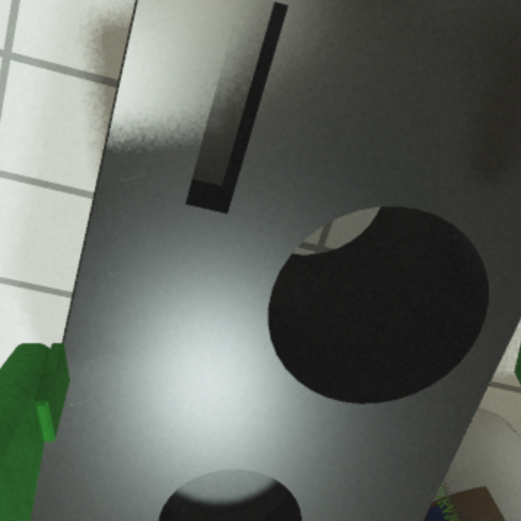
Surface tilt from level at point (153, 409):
0°
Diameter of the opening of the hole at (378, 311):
1.8 in
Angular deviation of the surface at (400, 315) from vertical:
0°
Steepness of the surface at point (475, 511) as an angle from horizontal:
86°
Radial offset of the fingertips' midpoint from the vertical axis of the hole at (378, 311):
0.9 in
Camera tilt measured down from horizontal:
64°
